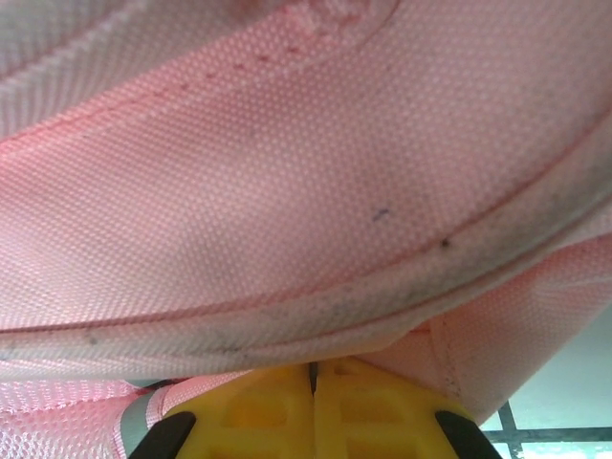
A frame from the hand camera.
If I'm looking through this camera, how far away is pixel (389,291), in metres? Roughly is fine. That's 0.06 metres.
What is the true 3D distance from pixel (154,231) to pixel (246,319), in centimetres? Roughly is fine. They're about 2 centimetres apart.
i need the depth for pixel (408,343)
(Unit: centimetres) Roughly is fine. Depth: 8 centimetres.
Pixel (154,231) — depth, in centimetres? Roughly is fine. It's about 6 centimetres away.
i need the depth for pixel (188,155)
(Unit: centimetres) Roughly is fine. Estimated at 6 centimetres.
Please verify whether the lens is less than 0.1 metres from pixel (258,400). yep
